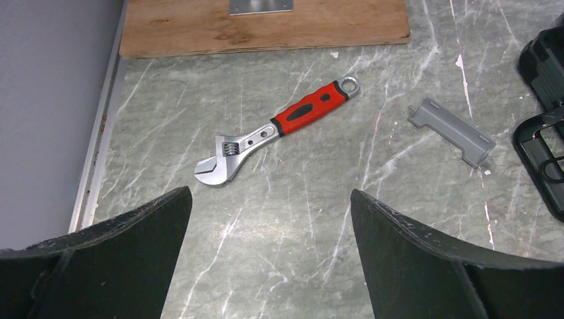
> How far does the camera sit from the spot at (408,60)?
41.4 centimetres
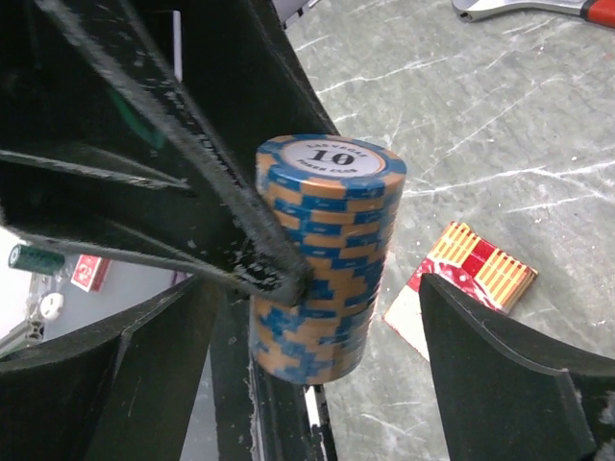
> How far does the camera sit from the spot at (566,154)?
28.1 centimetres
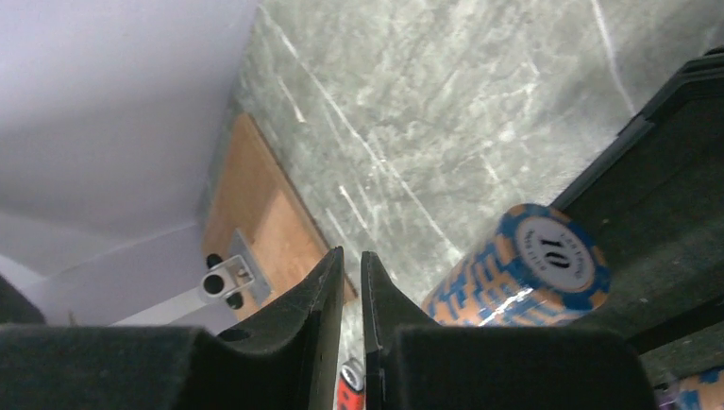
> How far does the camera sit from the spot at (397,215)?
30.1 centimetres
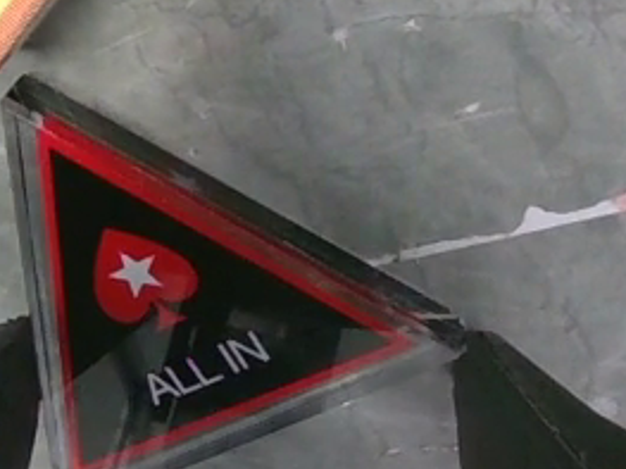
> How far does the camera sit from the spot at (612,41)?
12.9 centimetres
